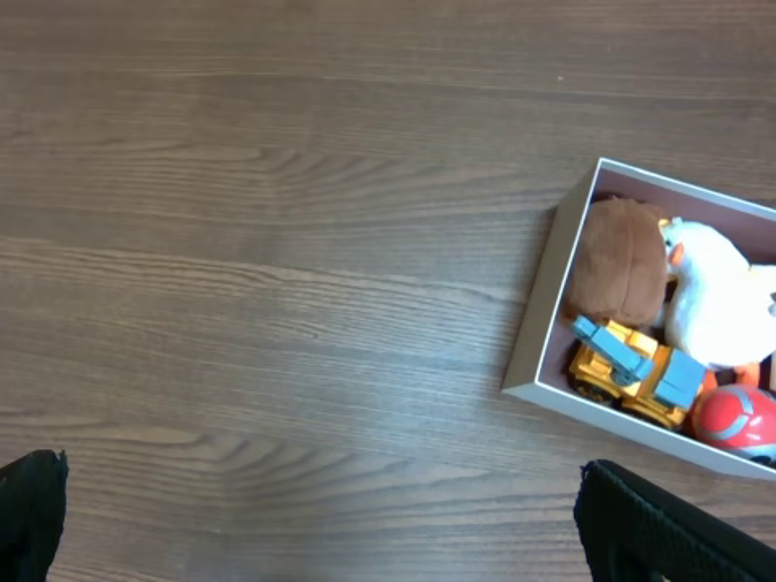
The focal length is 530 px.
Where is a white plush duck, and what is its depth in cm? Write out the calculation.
Pixel: (723, 316)
Endpoints: (723, 236), (728, 367)
Apparent size = √((728 - 723)² + (367 - 236)²) = 131 px
Actual size ≈ 10.6 cm
Depth = focal length · actual size / apparent size = 530 · 10.6 / 131 = 42.9 cm
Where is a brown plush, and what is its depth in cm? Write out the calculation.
Pixel: (619, 269)
Endpoints: (611, 317), (633, 201)
Apparent size = √((633 - 611)² + (317 - 201)²) = 118 px
Actual size ≈ 9.5 cm
Depth = focal length · actual size / apparent size = 530 · 9.5 / 118 = 42.7 cm
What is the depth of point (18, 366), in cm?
48.9
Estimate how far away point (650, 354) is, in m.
0.40
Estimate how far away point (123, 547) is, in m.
0.45
